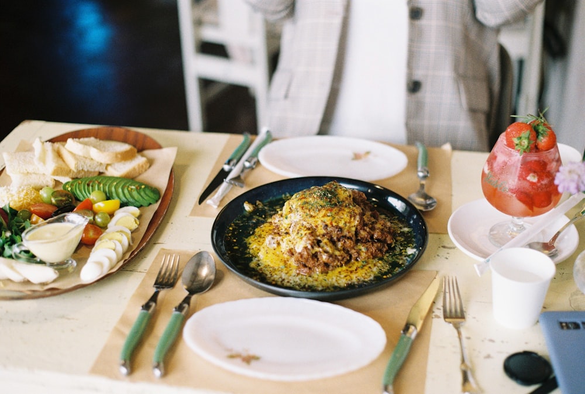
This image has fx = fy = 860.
How far is the black plate at pixel column 304, row 183 from me, looking through this camera in centimeters?
=> 123.8 cm
From where the camera stands, is the brown paper placemat at pixel column 392, row 182 or the strawberry drink at pixel column 521, row 175 closer?
=> the strawberry drink
Estimate the camera's range to point column 402, row 6. Give it in centimeters.
=> 157.9 cm
